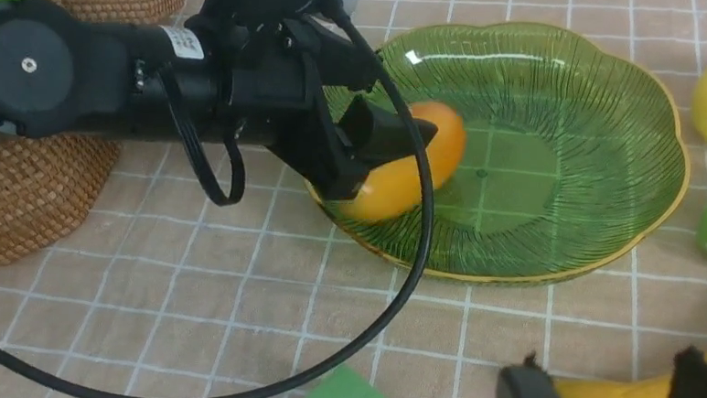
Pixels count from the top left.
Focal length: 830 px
(1) In this picture, how far from the camera is the surface at (312, 357)? Answer in cm. Format: JSON
Solution: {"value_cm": 50.7}
(2) Depth estimate for the surface at (151, 20), please. Answer in cm. Format: JSON
Solution: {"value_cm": 66.4}
(3) what depth is the surface at (582, 146) at
Answer in cm. Format: JSON
Solution: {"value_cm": 60.3}
(4) I need to know which of the surface at (476, 111) and the surface at (231, 112) is farther from the camera. Format: JSON
Solution: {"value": "surface at (476, 111)"}
(5) What's the depth to the surface at (279, 220)? Answer in cm. Format: JSON
Solution: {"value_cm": 58.5}
(6) How far away does the surface at (7, 315) sit from the point where this was shot? Answer in cm. Format: JSON
Solution: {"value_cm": 54.3}
(7) If you measured straight from the surface at (151, 20) to the surface at (476, 111) with a ruler, what would you get? Answer in cm. Format: JSON
Solution: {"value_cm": 26.8}
(8) Give the 3D distance separating the surface at (312, 357) and the surface at (582, 146). Answer in cm. Format: JSON
Solution: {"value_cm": 24.8}
